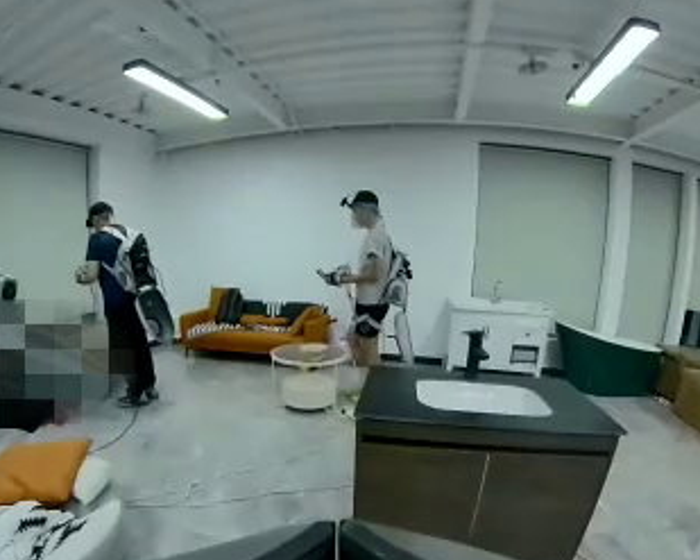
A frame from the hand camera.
The spot at column 62, row 257 is at a depth of 3.28 metres.
The distance between the camera and the spot at column 334, row 114 comes out to 3.90 metres.
The camera is separated from the spot at column 155, row 209 by 4.53 metres.
The depth of the spot at column 191, row 184 is 4.45 metres.
Going straight from the spot at column 338, row 397 to the spot at column 297, row 277 covers 1.82 metres.
The front-to-back separation from the spot at column 338, row 397 back to the spot at column 297, row 277 is 1.43 metres.
The spot at column 338, row 320 sits 4.02 metres from the camera.
Straight-line distance, the spot at column 334, row 114 to the spot at column 62, row 257: 3.44 metres.
